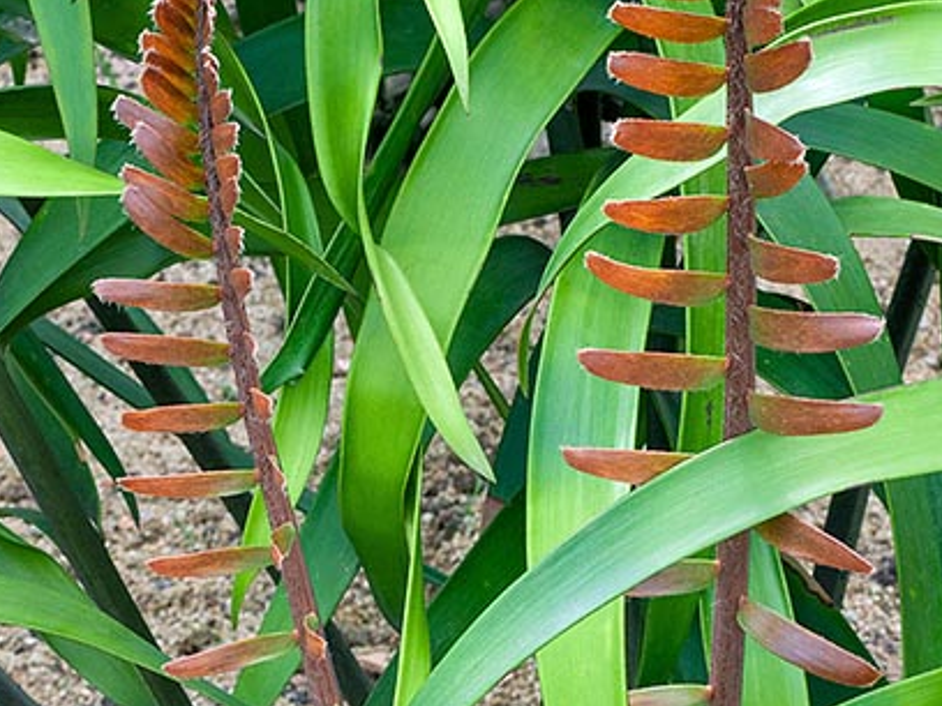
[request] Next: overall length of the copper-toned leaflet @ (195, 483). (in cm) Round it.
[reply] It comes to about 5 cm.
[request] How wide should I open the fingers to get around the copper-toned leaflet @ (195, 483) in cm? Round it.
[reply] Approximately 1 cm.
[request] Looking at this photo, what's the depth of the new cycad frond @ (742, 139) in cm? Round it.
[reply] Its depth is about 93 cm.
[request] What's the camera's distance to the green plant stem @ (65, 517) in cm? Round it.
[reply] Depth: 140 cm.
